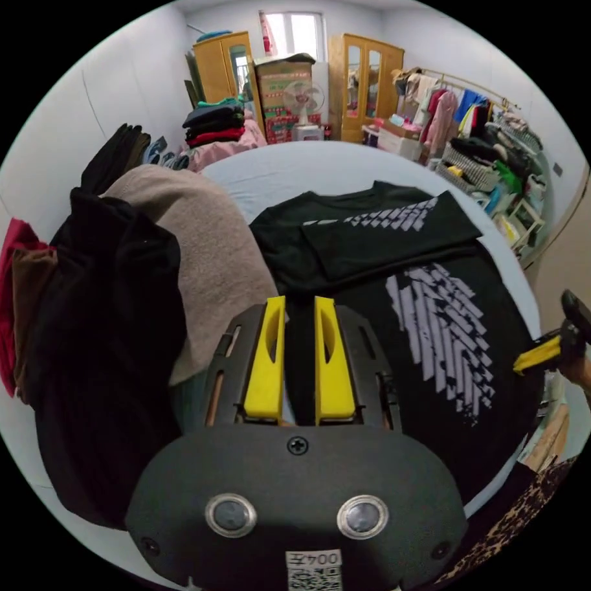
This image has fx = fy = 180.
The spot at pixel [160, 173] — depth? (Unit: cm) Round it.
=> 19 centimetres.
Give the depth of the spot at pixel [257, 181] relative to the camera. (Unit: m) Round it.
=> 0.47 metres.
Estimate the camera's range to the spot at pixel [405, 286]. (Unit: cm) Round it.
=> 28 centimetres.
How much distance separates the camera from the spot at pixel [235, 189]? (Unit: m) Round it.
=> 0.46 metres.
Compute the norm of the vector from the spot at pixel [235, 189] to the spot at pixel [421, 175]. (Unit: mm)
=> 632 millimetres.
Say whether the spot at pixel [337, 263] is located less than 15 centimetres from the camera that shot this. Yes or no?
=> No.
